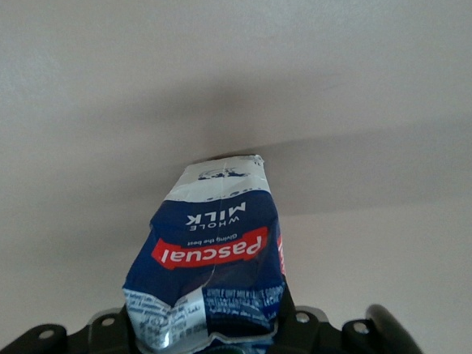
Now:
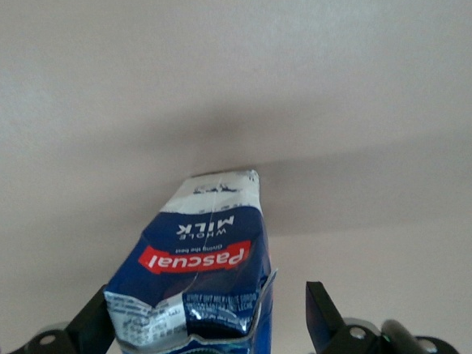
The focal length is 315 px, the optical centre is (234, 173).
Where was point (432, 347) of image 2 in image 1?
on the gripper
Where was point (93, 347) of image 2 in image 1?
on the gripper
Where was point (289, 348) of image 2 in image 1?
hidden
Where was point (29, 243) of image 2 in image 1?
[39, 212]
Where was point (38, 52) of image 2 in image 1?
[45, 13]
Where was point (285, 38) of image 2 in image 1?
[305, 4]
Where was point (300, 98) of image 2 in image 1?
[317, 68]
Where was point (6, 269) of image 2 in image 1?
[16, 237]
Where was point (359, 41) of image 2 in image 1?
[382, 9]
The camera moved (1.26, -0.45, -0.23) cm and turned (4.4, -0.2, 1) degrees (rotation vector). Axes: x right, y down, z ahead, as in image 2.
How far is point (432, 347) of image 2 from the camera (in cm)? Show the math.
Match in image 1: it moves with the camera, so can't triangulate
Estimated depth ≈ 9.3 cm
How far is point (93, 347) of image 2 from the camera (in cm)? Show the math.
Match in image 1: it moves with the camera, so can't triangulate
Estimated depth ≈ 12.0 cm
